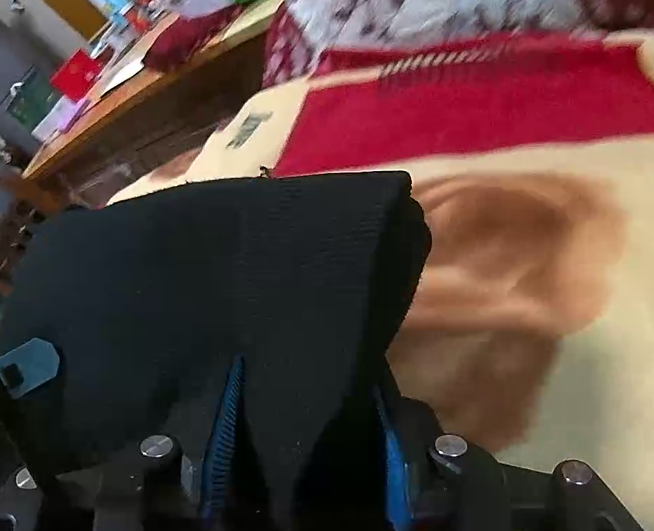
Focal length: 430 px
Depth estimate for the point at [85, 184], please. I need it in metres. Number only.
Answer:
1.253
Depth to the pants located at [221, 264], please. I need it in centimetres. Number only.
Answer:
12.1
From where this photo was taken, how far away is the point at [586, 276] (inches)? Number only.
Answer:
7.0
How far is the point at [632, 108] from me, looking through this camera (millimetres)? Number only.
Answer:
213
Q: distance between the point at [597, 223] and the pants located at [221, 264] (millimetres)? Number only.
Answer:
179
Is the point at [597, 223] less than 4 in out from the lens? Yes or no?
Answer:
No
